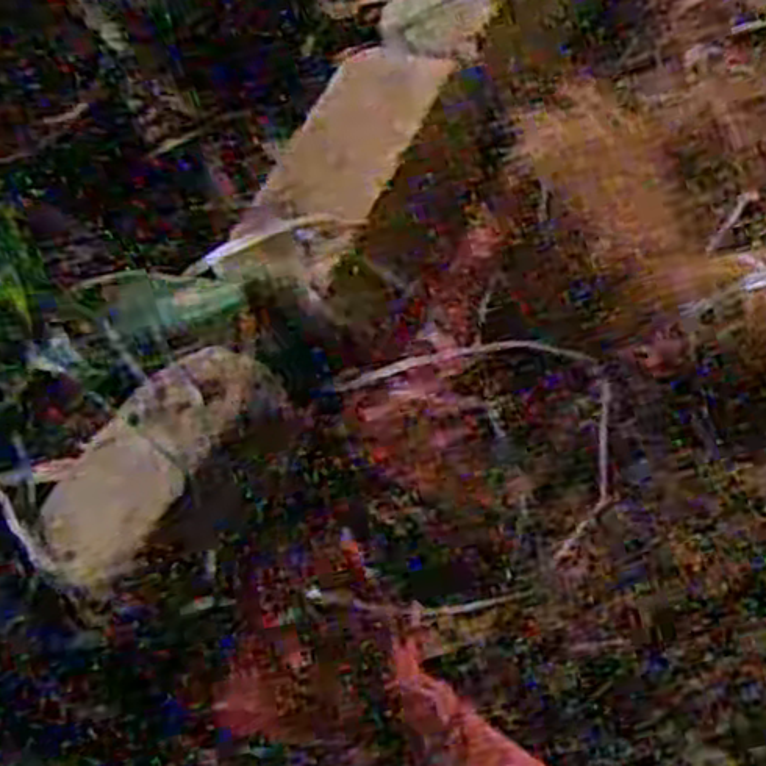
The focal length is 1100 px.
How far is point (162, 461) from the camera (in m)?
0.574
